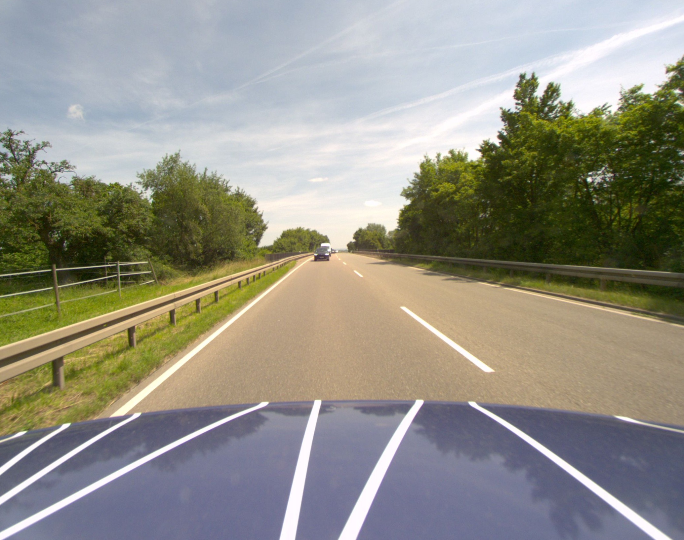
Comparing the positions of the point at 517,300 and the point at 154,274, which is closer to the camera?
the point at 517,300

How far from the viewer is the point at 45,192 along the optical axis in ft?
38.1

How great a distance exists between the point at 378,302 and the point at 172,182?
52.4ft

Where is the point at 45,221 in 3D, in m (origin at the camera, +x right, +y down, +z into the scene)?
(-14.38, -2.33, 13.29)

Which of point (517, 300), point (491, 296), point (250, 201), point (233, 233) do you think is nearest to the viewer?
point (517, 300)

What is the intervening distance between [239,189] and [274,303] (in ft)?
85.2

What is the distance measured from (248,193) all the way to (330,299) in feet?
93.9

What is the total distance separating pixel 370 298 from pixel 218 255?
16.3m

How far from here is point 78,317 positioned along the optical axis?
9.20 metres

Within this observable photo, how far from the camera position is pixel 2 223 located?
10.6 meters

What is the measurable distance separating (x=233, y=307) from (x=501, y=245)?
52.2 feet

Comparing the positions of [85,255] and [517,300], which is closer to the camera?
[517,300]

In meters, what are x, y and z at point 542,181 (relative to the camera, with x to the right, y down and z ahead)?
(11.70, -5.27, 18.47)

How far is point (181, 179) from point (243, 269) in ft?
23.0

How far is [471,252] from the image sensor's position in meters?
21.6

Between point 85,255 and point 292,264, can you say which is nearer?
point 85,255

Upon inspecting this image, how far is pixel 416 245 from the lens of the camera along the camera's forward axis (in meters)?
34.2

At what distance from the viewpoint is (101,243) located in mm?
16755

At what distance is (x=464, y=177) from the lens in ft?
75.5

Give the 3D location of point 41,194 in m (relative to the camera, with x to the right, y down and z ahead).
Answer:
(-12.68, -3.14, 11.49)

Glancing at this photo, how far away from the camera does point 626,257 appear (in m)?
12.5

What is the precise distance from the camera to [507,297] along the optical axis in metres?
9.51

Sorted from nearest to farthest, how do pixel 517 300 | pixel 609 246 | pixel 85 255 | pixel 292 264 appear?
pixel 517 300, pixel 609 246, pixel 85 255, pixel 292 264
